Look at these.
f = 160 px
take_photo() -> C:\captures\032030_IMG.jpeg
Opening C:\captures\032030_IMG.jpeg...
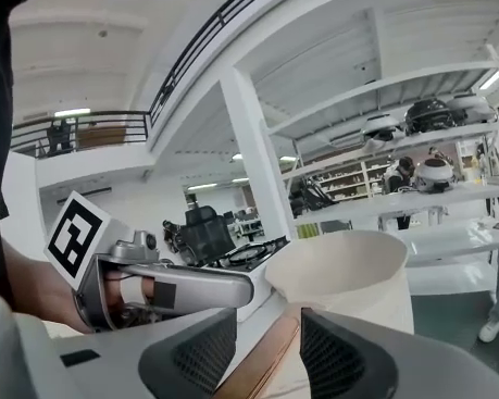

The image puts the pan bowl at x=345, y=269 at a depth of 35 cm.
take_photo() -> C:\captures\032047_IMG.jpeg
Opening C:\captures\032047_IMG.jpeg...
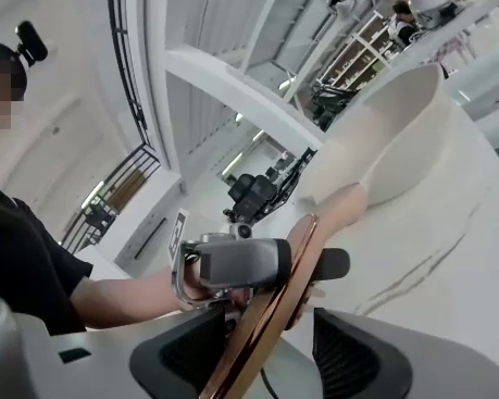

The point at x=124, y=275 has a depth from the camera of 136 cm.
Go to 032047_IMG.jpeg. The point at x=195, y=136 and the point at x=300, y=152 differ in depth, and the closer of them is the point at x=300, y=152.
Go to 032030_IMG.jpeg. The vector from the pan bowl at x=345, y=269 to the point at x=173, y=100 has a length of 259 cm.
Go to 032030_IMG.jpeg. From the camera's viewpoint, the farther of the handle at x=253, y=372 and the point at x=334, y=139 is the point at x=334, y=139.
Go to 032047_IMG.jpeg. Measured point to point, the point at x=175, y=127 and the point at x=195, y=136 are 109 cm apart.
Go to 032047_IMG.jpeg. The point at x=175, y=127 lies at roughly 227 cm from the camera.
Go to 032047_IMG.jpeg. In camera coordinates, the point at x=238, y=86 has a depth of 121 cm.
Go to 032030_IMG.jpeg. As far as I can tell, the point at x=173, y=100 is 203 cm from the camera.
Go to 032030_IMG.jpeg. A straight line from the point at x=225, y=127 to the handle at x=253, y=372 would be 338 cm long.
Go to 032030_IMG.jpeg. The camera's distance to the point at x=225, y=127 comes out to 308 cm.
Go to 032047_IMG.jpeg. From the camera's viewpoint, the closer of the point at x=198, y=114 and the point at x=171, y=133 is the point at x=171, y=133.
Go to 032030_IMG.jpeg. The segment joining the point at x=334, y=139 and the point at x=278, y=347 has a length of 608 cm.
